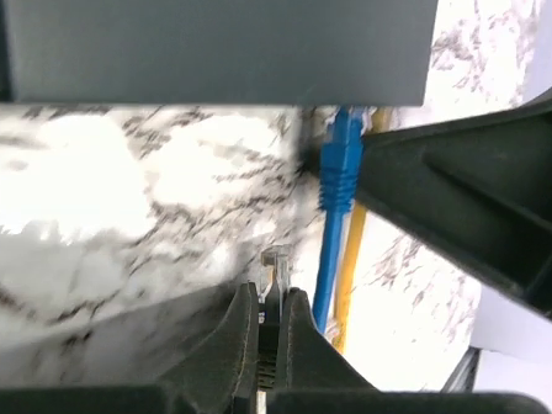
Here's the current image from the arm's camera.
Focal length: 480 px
the spot at 197,70 camera depth ... 7.3cm
the spot at 6,359 distance from viewpoint ... 9.0cm
deeper of the spot at 531,132 and the spot at 356,243 ... the spot at 356,243
farther from camera (the spot at 399,20 vs the spot at 237,65) ... the spot at 399,20
range to the spot at 476,155 ... 15.6cm
the spot at 6,359 to the spot at 197,70 dist ... 6.4cm
